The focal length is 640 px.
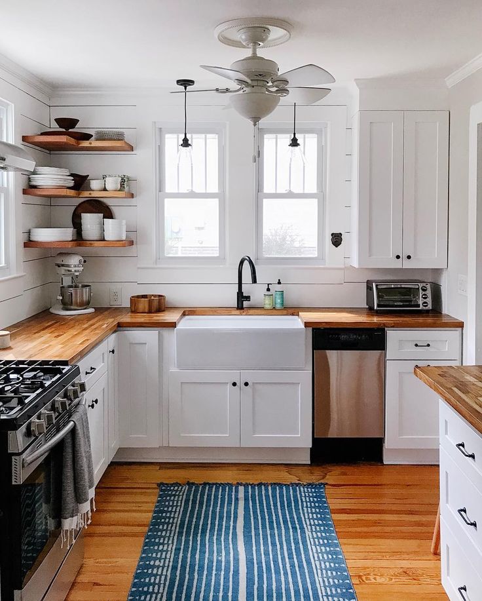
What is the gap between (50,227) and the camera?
4551mm

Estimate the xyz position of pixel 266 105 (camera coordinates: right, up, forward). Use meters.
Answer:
(0.12, 0.88, 2.89)

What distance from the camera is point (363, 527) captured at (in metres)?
3.22

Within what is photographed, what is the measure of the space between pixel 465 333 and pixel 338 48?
1.85 m

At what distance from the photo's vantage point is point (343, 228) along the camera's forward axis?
4539mm

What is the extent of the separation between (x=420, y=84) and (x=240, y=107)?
70.5 inches

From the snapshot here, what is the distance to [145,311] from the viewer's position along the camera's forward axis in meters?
4.29

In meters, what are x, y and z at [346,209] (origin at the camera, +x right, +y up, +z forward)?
(0.75, 0.65, 4.53)

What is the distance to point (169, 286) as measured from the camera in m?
4.61

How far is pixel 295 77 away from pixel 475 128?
4.70 feet

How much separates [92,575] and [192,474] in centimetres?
122

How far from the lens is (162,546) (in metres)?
3.03

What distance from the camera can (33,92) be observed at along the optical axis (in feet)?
13.6

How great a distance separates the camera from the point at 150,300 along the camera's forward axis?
4.29 m

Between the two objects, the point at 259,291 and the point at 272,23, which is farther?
the point at 259,291

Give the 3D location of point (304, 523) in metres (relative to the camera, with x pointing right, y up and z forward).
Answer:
(0.32, -1.14, 3.26)

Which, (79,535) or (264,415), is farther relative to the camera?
(264,415)

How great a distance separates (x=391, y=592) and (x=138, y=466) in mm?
1914

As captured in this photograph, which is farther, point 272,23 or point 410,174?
point 410,174

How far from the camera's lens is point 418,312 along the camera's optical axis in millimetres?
4277

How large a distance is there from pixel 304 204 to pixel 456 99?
1.22m
